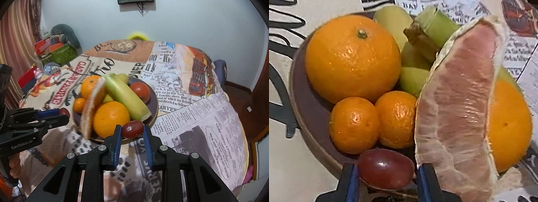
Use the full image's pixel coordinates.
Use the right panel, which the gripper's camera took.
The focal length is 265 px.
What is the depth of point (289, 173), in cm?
15.5
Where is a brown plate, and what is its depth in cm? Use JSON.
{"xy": [300, 102], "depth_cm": 16.7}
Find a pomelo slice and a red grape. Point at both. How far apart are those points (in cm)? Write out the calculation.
Pomelo slice: at (460, 107), depth: about 13.3 cm
Red grape: at (385, 168), depth: about 11.9 cm
Difference in the image plane: about 4.7 cm
Depth difference = 13.3 - 11.9 = 1.4 cm
Total distance = sqrt(difference in the image plane^2 + depth difference^2) = sqrt(4.7^2 + 1.4^2) = 4.9 cm
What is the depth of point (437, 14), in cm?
16.6
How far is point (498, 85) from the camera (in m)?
0.156
